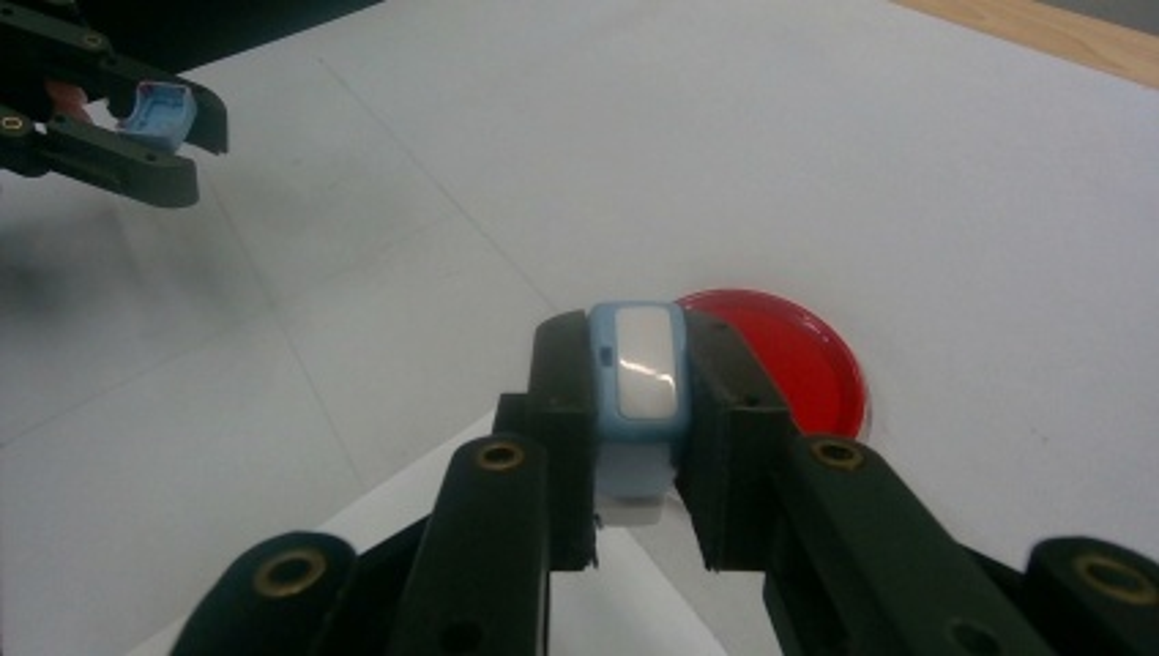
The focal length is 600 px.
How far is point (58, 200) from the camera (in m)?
0.31
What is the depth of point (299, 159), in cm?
31.3
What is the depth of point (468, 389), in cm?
21.4
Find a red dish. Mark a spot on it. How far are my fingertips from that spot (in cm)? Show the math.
Where the fingertips would meet: pixel (625, 372), depth ≈ 11.2 cm
Red dish: pixel (799, 348), depth ≈ 19.4 cm
Ahead = object depth − fingertip depth = 19.4 − 11.2 = 8.2 cm
Right of the fingertips ≈ 6.4 cm
Down from the fingertips ≈ -0.2 cm
Total distance = √(ahead² + right² + down²) = √(8.2² + 6.4² + (-0.2)²) = 10.4 cm
